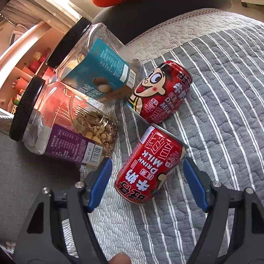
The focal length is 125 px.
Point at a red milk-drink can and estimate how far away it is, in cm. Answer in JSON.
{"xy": [152, 168], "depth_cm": 11.4}
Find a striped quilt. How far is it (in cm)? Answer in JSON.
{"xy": [243, 85], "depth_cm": 13.1}
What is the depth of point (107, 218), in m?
0.165
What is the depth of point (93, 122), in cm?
17.3
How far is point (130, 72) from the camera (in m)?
0.191
